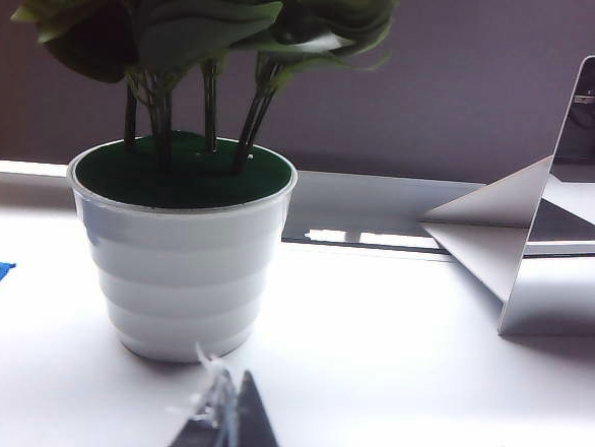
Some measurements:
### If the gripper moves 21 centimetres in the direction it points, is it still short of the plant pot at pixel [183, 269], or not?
No

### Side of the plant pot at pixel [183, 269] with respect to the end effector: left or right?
left

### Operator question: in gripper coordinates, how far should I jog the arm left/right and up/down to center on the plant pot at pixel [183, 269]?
Left by 5.3 centimetres, down by 9.8 centimetres

